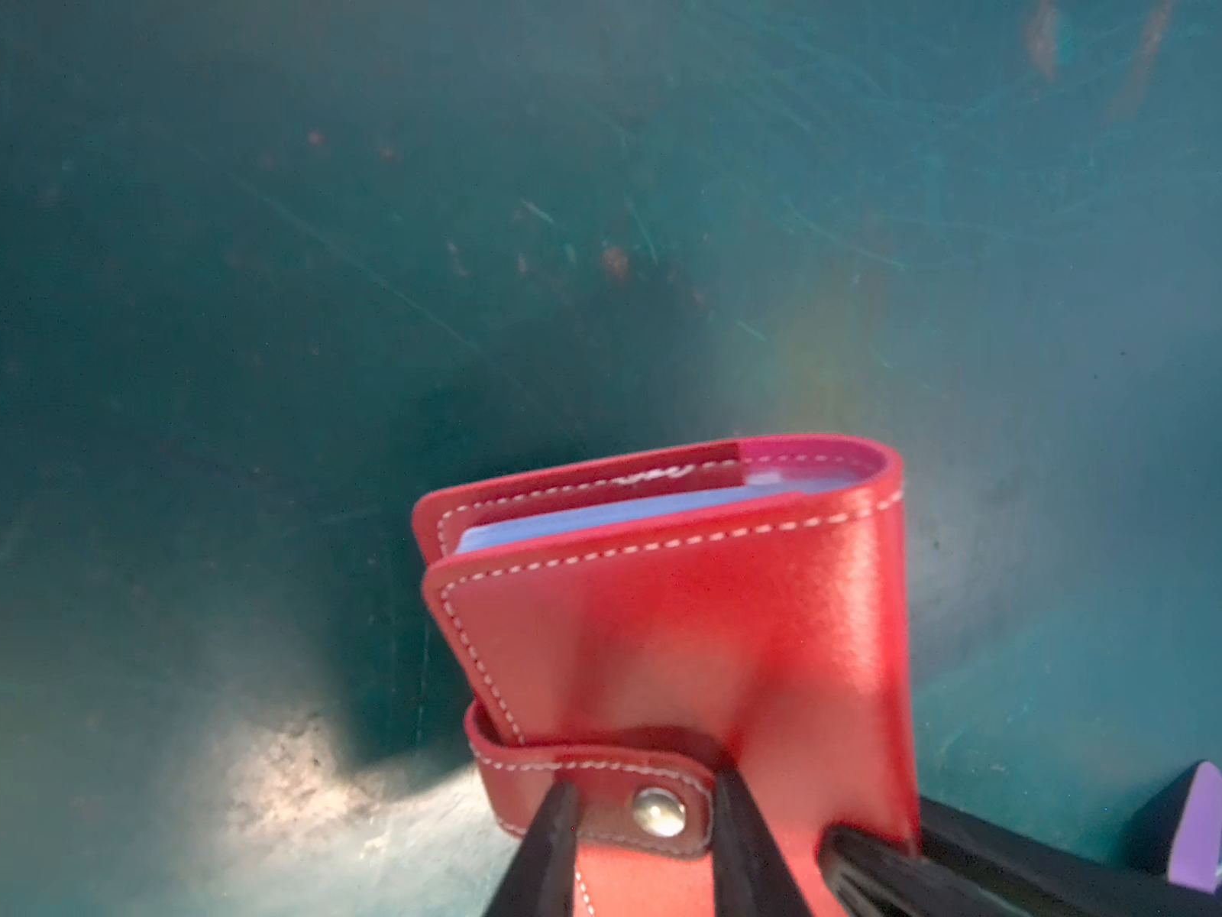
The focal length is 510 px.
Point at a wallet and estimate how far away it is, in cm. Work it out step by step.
Position in the image: (666, 600)
Opposite edges: (474, 691), (908, 671)
Size in the image = sqrt((908 - 474)**2 + (691 - 671)**2) = 434 px
Physical size ~ 6.7 cm
Depth = focal length * physical size / size in the image = 510 * 6.7 / 434 = 7.9 cm
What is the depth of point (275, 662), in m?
0.093
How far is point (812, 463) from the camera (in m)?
0.077
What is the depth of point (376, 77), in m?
0.085
